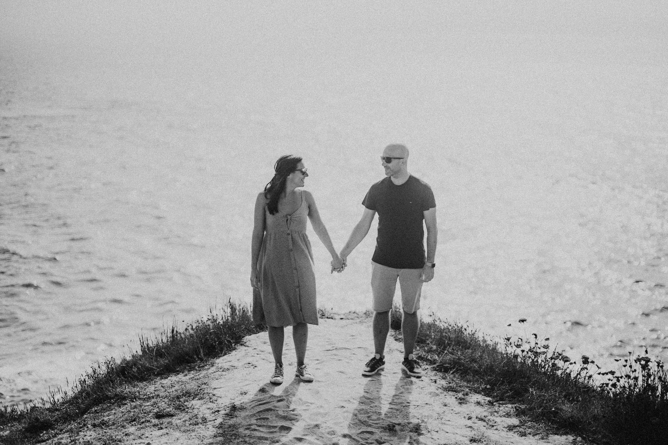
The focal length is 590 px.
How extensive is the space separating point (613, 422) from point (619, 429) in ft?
0.31

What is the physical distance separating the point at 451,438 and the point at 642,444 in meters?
1.79

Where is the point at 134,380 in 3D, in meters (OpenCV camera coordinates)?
(-2.53, 2.01, 7.52)

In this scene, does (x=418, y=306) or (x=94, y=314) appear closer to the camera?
(x=418, y=306)

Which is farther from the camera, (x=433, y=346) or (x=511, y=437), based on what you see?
(x=433, y=346)

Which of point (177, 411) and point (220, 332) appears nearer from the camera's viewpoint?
point (177, 411)

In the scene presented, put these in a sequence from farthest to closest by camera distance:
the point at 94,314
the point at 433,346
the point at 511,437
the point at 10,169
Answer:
the point at 10,169
the point at 94,314
the point at 433,346
the point at 511,437

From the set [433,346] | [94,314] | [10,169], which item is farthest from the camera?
[10,169]

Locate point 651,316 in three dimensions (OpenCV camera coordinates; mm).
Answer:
(8791, 2596, 16422)

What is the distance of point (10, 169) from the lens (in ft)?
108

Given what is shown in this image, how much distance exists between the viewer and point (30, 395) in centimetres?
1168

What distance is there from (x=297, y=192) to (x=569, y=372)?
4.23 m

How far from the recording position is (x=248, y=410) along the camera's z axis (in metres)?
6.13

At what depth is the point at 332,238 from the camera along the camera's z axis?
78.8ft

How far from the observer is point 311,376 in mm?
6730

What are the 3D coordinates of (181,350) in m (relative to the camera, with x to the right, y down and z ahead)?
(-2.07, 1.74, 8.04)

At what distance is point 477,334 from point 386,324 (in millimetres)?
4854

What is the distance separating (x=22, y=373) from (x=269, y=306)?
9.55 m

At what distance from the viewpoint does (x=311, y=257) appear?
645 cm

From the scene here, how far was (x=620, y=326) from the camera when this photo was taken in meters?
16.2

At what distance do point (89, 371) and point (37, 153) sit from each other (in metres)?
27.2

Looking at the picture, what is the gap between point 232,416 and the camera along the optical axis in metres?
6.05

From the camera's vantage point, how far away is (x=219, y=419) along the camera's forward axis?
6.03 meters
